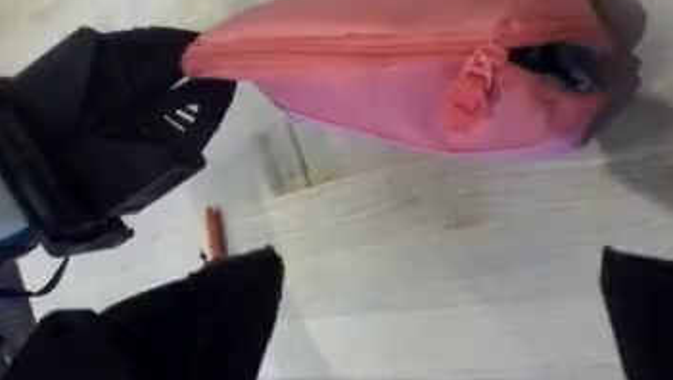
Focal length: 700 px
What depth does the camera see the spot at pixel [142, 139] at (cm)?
38.9cm.
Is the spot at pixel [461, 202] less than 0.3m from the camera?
Nope.
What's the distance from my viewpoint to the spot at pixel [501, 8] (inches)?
10.4in.
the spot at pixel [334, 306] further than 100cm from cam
Nope.
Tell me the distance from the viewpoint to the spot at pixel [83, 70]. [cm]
38.6cm.
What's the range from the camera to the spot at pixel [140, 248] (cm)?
67.9cm.
